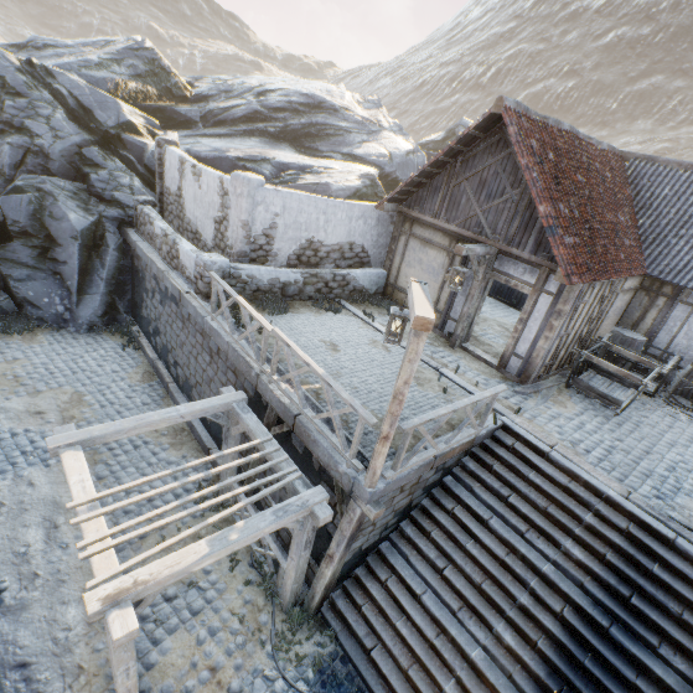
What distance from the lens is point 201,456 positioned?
10.3 meters

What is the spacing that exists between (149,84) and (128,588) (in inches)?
967

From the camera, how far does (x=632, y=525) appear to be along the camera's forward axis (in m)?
6.92

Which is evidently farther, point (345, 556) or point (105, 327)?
point (105, 327)

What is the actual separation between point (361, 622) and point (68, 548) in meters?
5.81

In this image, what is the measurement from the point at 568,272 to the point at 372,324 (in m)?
5.20

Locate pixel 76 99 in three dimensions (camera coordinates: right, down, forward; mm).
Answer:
(-10290, -9374, 15317)

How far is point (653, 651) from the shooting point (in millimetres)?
5886

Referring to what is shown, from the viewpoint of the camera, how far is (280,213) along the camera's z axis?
36.4ft

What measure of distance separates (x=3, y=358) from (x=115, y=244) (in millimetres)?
5207

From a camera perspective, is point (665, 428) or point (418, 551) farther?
point (665, 428)

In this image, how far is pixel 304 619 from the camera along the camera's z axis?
736cm

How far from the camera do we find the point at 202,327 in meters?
10.3

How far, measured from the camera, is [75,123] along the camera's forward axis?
15.2m

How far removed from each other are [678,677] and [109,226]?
18590 millimetres

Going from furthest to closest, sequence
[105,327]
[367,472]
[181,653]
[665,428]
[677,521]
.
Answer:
[105,327]
[665,428]
[677,521]
[181,653]
[367,472]

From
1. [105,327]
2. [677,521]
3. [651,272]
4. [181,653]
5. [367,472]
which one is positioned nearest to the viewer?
[367,472]

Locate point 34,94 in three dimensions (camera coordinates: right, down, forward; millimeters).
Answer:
(-11298, -9083, 14550)

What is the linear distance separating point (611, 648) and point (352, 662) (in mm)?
4163

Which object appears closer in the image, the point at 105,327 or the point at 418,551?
the point at 418,551

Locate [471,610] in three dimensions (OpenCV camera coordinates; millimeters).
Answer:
(2197, 4641, 6857)

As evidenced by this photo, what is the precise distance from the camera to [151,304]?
1350 centimetres

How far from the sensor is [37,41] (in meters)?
20.6
